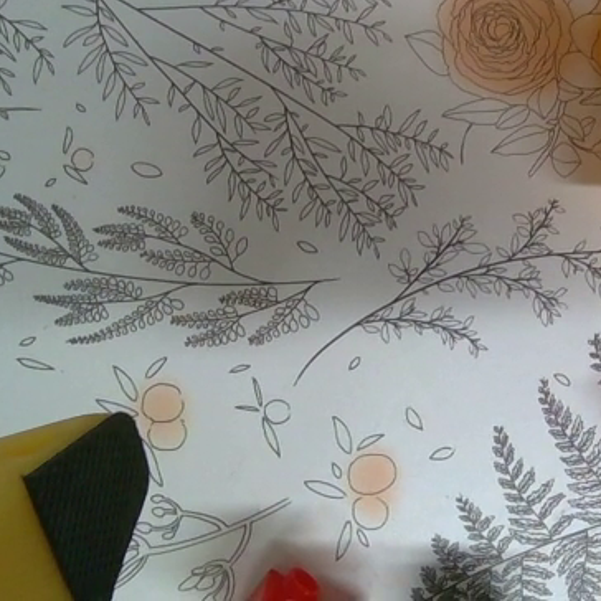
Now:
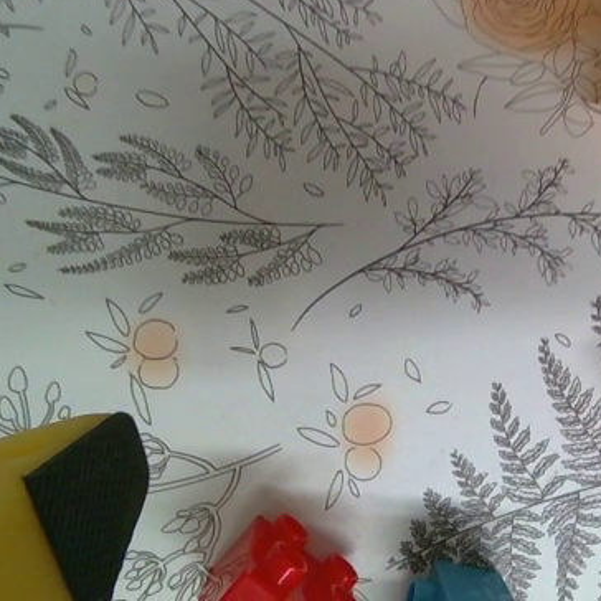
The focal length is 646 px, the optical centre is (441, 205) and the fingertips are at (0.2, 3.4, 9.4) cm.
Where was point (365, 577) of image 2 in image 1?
out of view
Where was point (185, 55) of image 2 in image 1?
[176, 124]
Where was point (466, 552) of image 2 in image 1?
[477, 595]
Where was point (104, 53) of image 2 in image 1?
[99, 128]
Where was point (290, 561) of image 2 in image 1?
out of view
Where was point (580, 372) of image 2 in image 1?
[581, 410]
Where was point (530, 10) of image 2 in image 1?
[511, 54]
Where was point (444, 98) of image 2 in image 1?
[431, 147]
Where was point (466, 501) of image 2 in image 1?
[474, 544]
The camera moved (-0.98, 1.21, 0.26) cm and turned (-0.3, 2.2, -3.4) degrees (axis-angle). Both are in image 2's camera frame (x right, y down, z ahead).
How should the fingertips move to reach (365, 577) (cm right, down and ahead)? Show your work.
Match in image 1: out of view, so can't triangulate
Depth ~ 16.6 cm
Right of the camera = (x - centre x) * depth / focal length = (365 - 441) * 16.6 / 646 = -2.0 cm
Down from the camera = (y - centre y) * depth / focal length = (577 - 205) * 16.6 / 646 = 9.6 cm
From the fingertips = (right, down, depth) - fingertips = (-2.0, 9.6, 16.6) - (0.2, 3.4, 9.4) = (-2.2, 6.2, 7.2) cm
Would closing now pinch that exact spot? no
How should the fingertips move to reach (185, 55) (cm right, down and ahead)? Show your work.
Match in image 1: (176, 124)
Lens distortion: small
With the camera's turn undone = (176, 124) rotated by (0.3, -2.2, 3.4) degrees = (152, 103)
Disparity in y = 103 - 55 = 48 px
Pixels from centre = 103 - 205 = -102 px
Depth = (focal length * move down - pixels from centre * move ahead) / disparity = (646 * 1.21 - (-102) * 0.26) / 48 = (781.66 - (-26.52)) / 48 = 808.18 / 48 = 16.8 cm
Right of the camera = (x - centre x) * depth / focal length = (185 - 441) * 16.8 / 646 = -6.7 cm
Down from the camera = (y - centre y) * depth / focal length = (55 - 205) * 16.8 / 646 = -3.9 cm
From the fingertips = (right, down, depth) - fingertips = (-6.7, -3.9, 16.8) - (0.2, 3.4, 9.4) = (-6.9, -7.3, 7.4) cm
Would closing now pinch that exact spot? no
